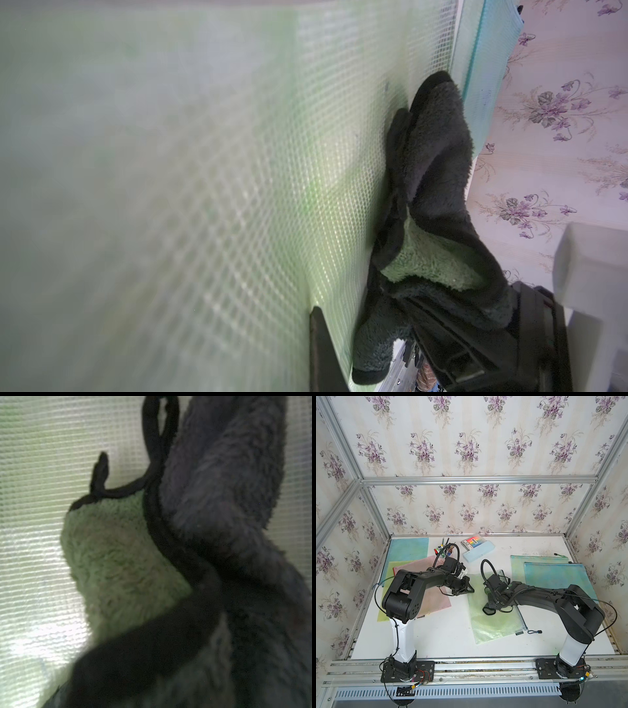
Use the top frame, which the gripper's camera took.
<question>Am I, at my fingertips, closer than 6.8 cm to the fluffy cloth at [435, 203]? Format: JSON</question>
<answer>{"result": false}</answer>
